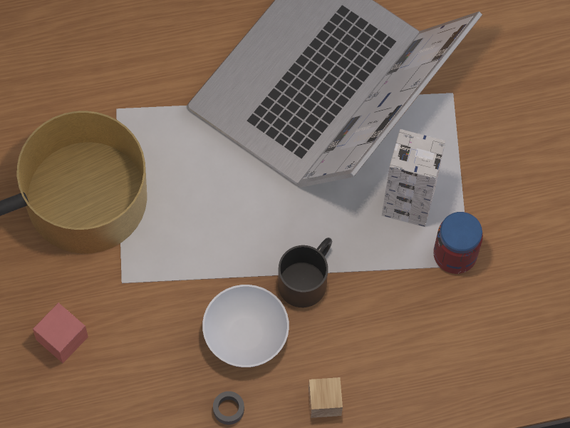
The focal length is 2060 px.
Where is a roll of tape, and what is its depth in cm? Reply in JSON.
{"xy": [231, 397], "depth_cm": 317.9}
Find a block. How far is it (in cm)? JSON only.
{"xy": [60, 332], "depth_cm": 316.6}
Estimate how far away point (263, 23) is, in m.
3.41
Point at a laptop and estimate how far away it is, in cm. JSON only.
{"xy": [323, 84], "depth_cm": 337.1}
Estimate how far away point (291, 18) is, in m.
3.42
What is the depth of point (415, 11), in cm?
343.8
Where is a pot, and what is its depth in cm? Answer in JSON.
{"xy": [81, 182], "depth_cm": 331.2}
